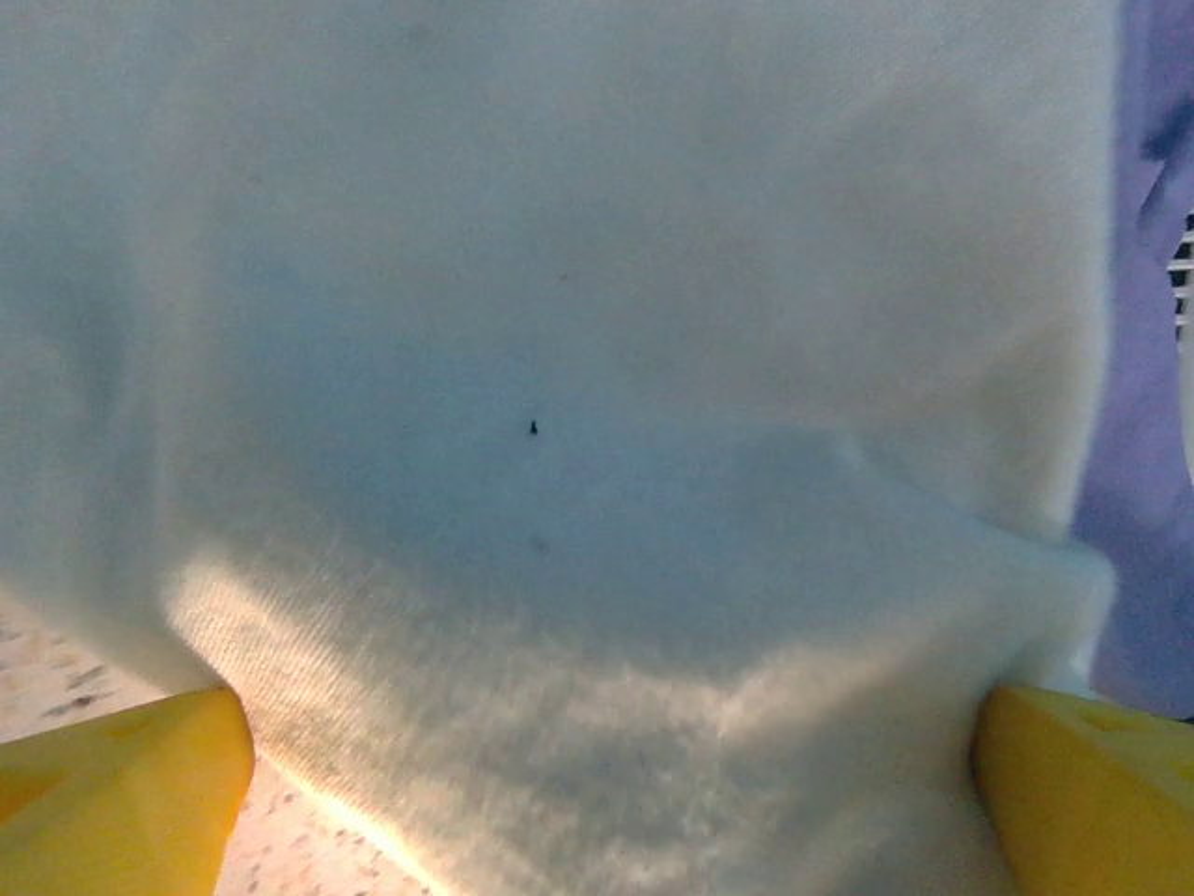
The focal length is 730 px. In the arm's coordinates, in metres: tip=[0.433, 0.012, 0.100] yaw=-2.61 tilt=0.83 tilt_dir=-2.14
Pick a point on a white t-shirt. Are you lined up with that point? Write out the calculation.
White t-shirt: at (562, 374)
Going straight down, the gripper lands at: (610, 726)
Offset right in the image ~ 0.003 m
Offset up in the image ~ 0.045 m
Image right, in the arm's axes = (cos(yaw), sin(yaw)) = (cos(-2.61), sin(-2.61)) = (-0.862, -0.507)
Image up, in the arm's axes = (-sin(yaw), cos(yaw)) = (0.507, -0.862)
Move = offset right * image right + offset up * image up = 0.003 * (-0.862, -0.507) + 0.045 * (0.507, -0.862) = (0.020, -0.040) m
Target = tip + move = (0.433, 0.012) + (0.020, -0.040) = (0.453, -0.028) m
Distance to move = sqrt(0.020**2 + (-0.040)**2) = 0.045 m
Lined up (within 0.02 m)? 0.045 >= 0.02, so no
